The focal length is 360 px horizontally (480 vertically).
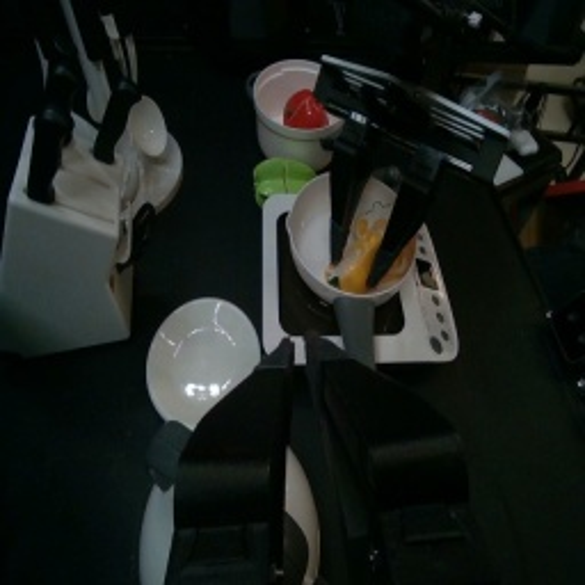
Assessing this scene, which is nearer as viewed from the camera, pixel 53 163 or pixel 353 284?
pixel 53 163

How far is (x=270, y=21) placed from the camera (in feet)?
1.915

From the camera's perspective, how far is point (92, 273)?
0.293m

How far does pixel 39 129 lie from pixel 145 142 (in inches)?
7.40

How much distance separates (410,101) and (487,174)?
2.24 inches

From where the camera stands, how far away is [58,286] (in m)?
0.293

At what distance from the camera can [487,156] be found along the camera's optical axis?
209mm

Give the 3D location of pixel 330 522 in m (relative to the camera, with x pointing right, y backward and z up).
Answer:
(0.030, -0.288, -0.138)

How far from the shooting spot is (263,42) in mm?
596

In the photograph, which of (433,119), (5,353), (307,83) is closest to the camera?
(433,119)

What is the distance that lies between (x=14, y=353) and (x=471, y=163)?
0.399 metres

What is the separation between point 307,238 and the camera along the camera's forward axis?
0.386 m

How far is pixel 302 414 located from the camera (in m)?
0.329

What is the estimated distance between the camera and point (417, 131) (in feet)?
0.734

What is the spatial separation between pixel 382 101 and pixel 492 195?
0.338 m

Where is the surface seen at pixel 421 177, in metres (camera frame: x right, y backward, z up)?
(0.079, -0.220, 0.055)

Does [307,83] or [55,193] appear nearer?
[55,193]

